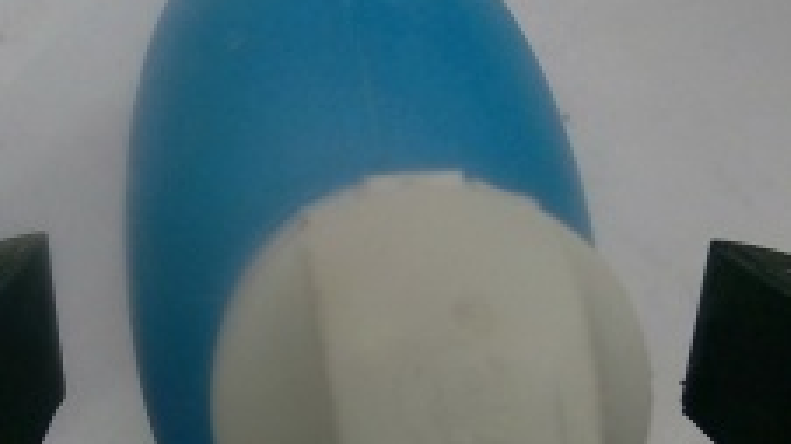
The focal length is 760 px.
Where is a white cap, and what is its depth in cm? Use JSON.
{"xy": [432, 379], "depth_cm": 4.8}
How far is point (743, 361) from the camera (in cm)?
8.6
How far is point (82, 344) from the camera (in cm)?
24.0
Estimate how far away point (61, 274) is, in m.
0.238
